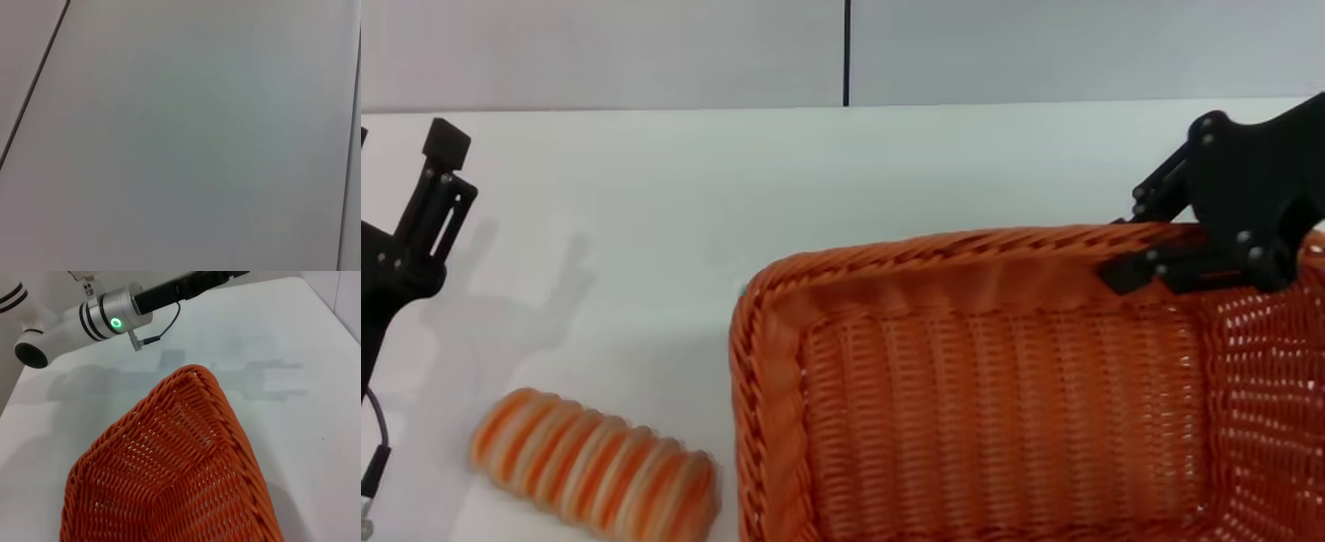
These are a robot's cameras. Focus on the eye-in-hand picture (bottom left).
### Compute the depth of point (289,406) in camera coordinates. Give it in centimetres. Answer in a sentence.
The camera sees point (289,406) at a depth of 47.0 centimetres.

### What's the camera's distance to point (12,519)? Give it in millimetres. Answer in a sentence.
Point (12,519) has a depth from the camera of 403 millimetres.

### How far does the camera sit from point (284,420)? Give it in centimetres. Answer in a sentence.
From the viewpoint of this photo, point (284,420) is 45.1 centimetres away.

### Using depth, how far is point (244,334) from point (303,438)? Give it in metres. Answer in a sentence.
Point (303,438) lies at a distance from point (244,334) of about 0.260 metres.

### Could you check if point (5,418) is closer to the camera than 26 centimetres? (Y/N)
N.

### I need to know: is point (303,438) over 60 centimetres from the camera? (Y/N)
N.

